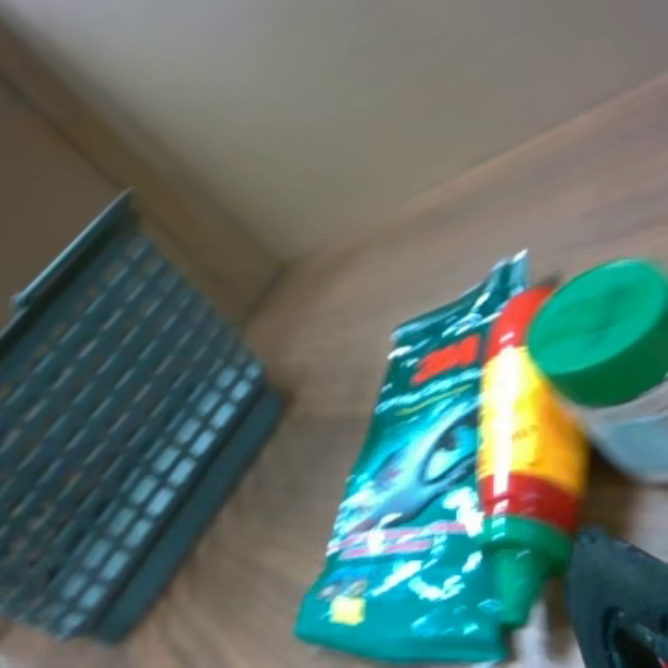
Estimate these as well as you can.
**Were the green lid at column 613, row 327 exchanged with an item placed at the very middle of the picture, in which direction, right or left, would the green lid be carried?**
left

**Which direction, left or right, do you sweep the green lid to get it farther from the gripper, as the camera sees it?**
right

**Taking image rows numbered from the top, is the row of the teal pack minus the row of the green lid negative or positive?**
positive

